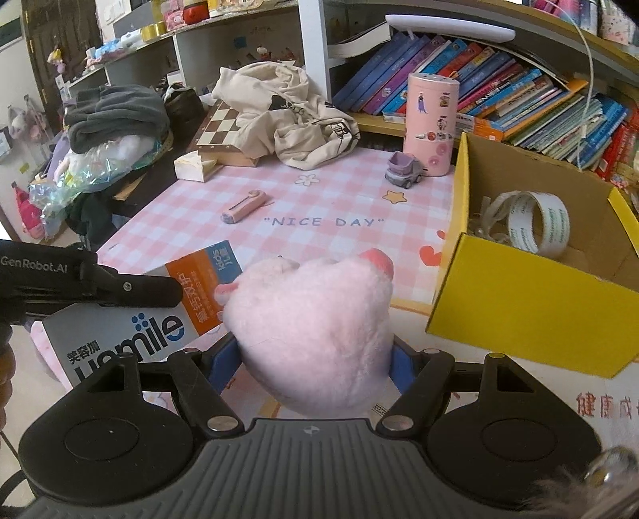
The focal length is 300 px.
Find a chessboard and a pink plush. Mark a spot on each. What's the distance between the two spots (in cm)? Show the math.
Chessboard: pixel (214, 141), depth: about 49.9 cm
Pink plush: pixel (311, 327), depth: about 10.9 cm
Gap in the image plane: about 30.9 cm
Depth gap = 49.9 - 10.9 = 39.0 cm
Total distance = sqrt(gap in the image plane^2 + depth gap^2) = sqrt(30.9^2 + 39.0^2) = 49.8 cm
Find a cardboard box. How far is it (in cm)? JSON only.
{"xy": [480, 309], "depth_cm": 20.5}
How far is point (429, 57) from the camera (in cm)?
42.7
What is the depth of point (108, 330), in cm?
13.3
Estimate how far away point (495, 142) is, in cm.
28.7
